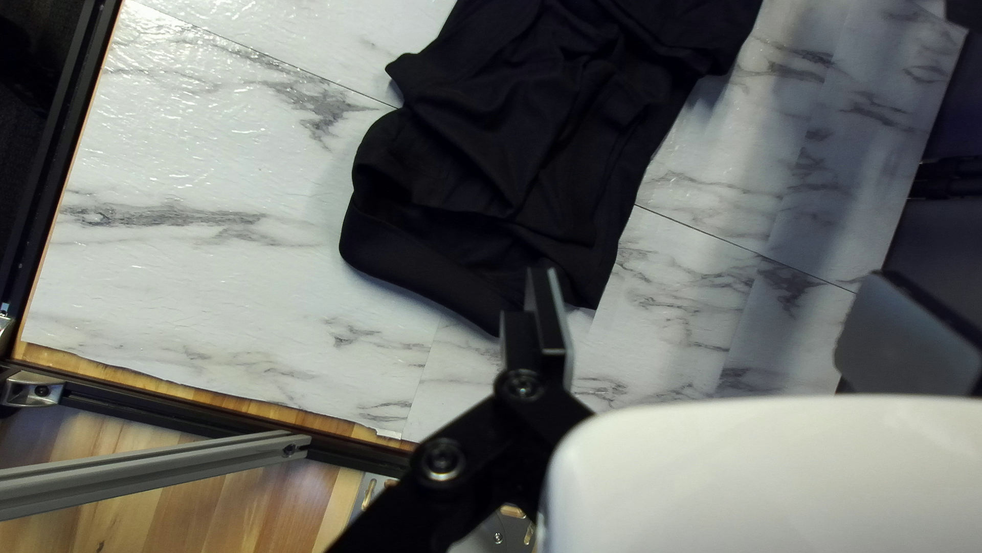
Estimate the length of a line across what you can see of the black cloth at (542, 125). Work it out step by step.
Physical size ≈ 23.0 cm
Edge pixels: (414, 53), (640, 180)
Size in the image = √((640 - 414)² + (180 - 53)²) = 259 px
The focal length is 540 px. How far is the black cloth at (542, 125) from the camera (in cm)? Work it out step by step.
Depth = focal length × physical size / size in the image = 540 × 23.0 / 259 = 48.0 cm
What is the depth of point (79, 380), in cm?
41.7
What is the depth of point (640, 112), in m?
0.482
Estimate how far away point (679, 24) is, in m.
0.494
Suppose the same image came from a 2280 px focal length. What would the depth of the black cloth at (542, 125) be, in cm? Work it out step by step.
Depth = focal length × physical size / size in the image = 2280 × 23.0 / 259 = 202.5 cm
